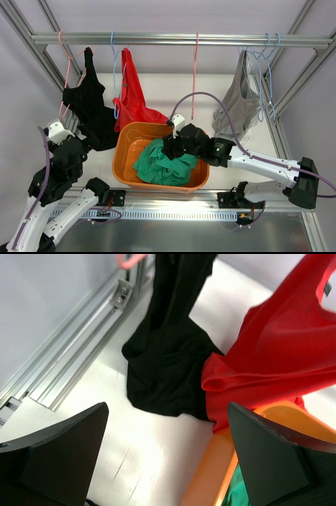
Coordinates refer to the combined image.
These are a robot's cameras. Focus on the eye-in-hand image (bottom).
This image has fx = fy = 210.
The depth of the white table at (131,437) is 387 millimetres.
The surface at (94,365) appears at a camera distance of 417 millimetres.
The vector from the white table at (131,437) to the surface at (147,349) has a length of 171 millimetres.
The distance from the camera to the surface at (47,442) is 78 millimetres.
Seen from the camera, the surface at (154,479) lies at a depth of 371 millimetres.
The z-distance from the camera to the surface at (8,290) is 285 millimetres.
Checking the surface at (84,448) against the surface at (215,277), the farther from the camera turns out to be the surface at (215,277).
